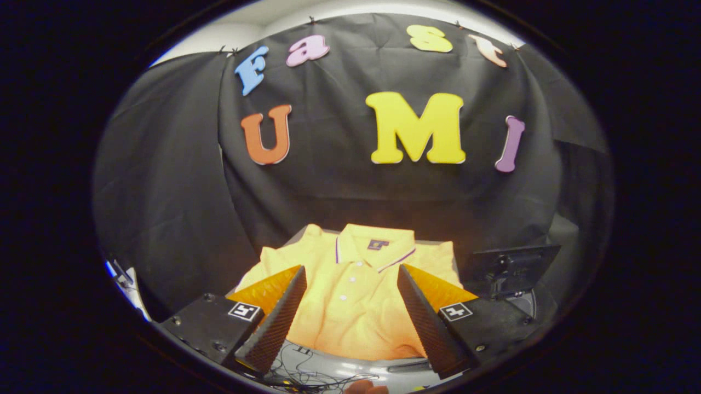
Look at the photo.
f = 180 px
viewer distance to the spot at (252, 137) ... 29.0 inches
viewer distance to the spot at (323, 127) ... 25.4 inches
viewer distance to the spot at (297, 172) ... 29.9 inches
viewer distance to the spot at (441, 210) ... 27.8 inches
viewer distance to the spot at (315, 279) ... 10.2 inches
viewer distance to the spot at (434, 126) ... 21.3 inches
